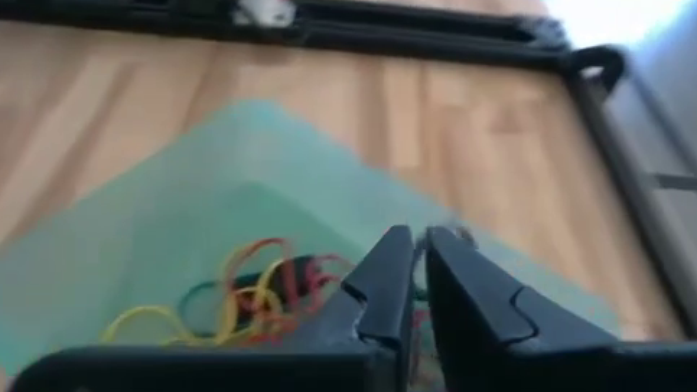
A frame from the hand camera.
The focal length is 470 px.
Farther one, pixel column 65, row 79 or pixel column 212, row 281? Pixel column 65, row 79 is farther.
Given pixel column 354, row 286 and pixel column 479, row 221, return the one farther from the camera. Pixel column 479, row 221 is more distant.
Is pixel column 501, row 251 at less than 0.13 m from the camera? No
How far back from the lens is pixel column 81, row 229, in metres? About 0.313 m from the camera.
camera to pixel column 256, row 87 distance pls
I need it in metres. Pixel column 256, row 87 sits about 0.421 m away.
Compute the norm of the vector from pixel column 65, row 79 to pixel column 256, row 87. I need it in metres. Somewhere around 0.155 m.
